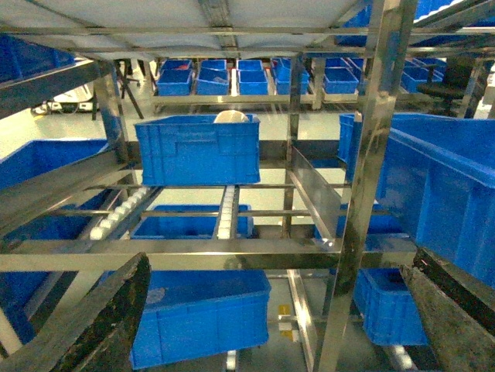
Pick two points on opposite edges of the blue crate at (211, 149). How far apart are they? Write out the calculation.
Real span ~ 30.2 cm
Edges: (140, 151), (259, 149)
Apparent span = sqrt((259 - 140)**2 + (151 - 149)**2) = 119 px
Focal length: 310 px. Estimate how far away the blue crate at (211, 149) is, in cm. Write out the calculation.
Depth = focal length * real span / apparent span = 310 * 30.2 / 119 = 78.7 cm
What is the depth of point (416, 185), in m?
0.512
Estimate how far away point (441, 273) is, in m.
0.086
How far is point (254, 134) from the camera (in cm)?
79.5
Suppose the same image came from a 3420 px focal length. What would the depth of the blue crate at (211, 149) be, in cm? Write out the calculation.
Depth = focal length * real span / apparent span = 3420 * 30.2 / 119 = 867.9 cm
